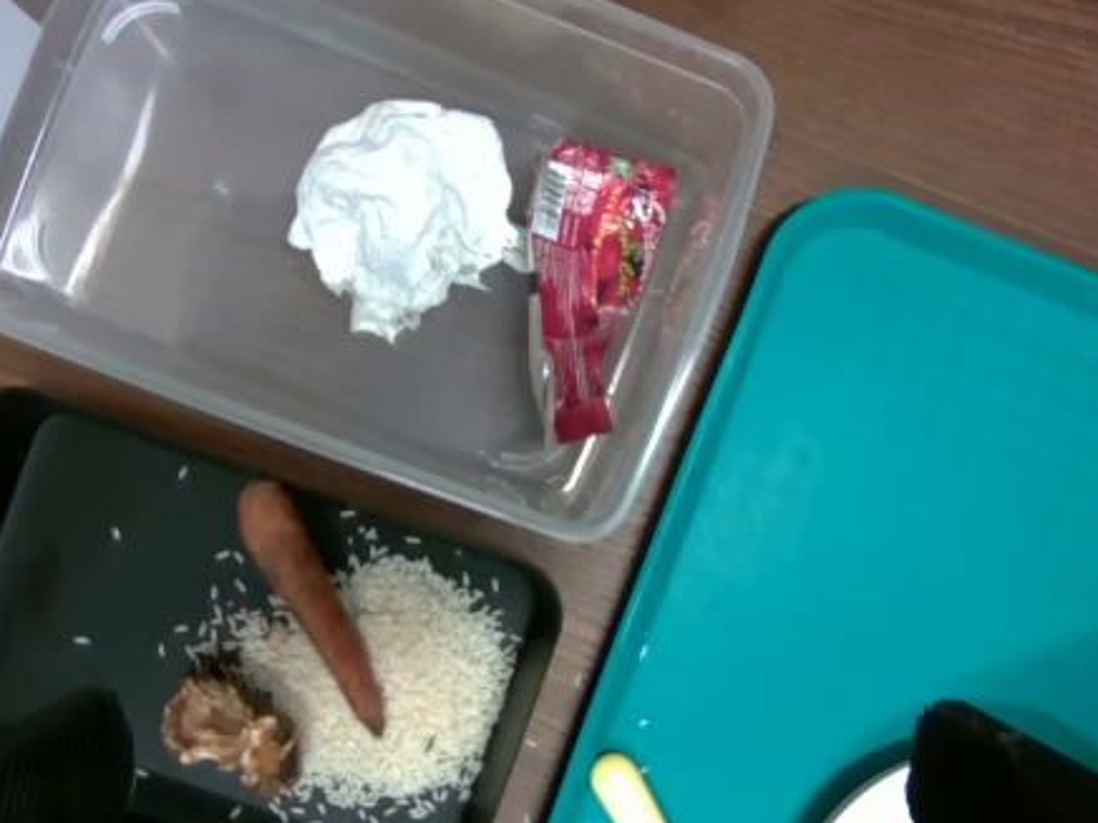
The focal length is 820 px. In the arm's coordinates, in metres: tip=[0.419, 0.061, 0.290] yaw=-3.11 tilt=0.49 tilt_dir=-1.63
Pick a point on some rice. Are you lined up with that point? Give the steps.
Rice: pixel (434, 640)
Where the gripper would land: (492, 532)
Error right in the picture ≈ -0.027 m
Error up in the picture ≈ -0.050 m
Picture right, in the arm's axes = (cos(yaw), sin(yaw)) = (cos(-3.11), sin(-3.11)) = (-1.000, -0.032)
Picture up, in the arm's axes = (-sin(yaw), cos(yaw)) = (0.032, -1.000)
Move = error right · picture right + error up · picture up = -0.027 · (-1.000, -0.032) + (-0.050) · (0.032, -1.000) = (0.025, 0.051) m
New position = tip + move = (0.419, 0.061) + (0.025, 0.051) = (0.444, 0.112) m
Length of the move = √(0.025² + 0.051²) = 0.057 m
Lined up (within 0.02 m)? 0.057 ≥ 0.02, so no
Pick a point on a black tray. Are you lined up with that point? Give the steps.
Black tray: pixel (26, 580)
Where the gripper would land: (492, 532)
Error right in the picture ≈ -0.219 m
Error up in the picture ≈ -0.024 m
Picture right, in the arm's axes = (cos(yaw), sin(yaw)) = (cos(-3.11), sin(-3.11)) = (-1.000, -0.032)
Picture up, in the arm's axes = (-sin(yaw), cos(yaw)) = (0.032, -1.000)
Move = error right · picture right + error up · picture up = -0.219 · (-1.000, -0.032) + (-0.024) · (0.032, -1.000) = (0.218, 0.031) m
New position = tip + move = (0.419, 0.061) + (0.218, 0.031) = (0.637, 0.092) m
Length of the move = √(0.218² + 0.031²) = 0.220 m
Lined up (within 0.02 m)? 0.220 ≥ 0.02, so no
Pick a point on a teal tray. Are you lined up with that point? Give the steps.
Teal tray: pixel (1001, 502)
Where the gripper would land: (492, 532)
Error right in the picture ≈ 0.248 m
Error up in the picture ≈ 0.016 m
Picture right, in the arm's axes = (cos(yaw), sin(yaw)) = (cos(-3.11), sin(-3.11)) = (-1.000, -0.032)
Picture up, in the arm's axes = (-sin(yaw), cos(yaw)) = (0.032, -1.000)
Move = error right · picture right + error up · picture up = 0.248 · (-1.000, -0.032) + 0.016 · (0.032, -1.000) = (-0.247, -0.024) m
New position = tip + move = (0.419, 0.061) + (-0.247, -0.024) = (0.172, 0.037) m
Length of the move = √((-0.247)² + (-0.024)²) = 0.248 m
Lined up (within 0.02 m)? 0.248 ≥ 0.02, so no
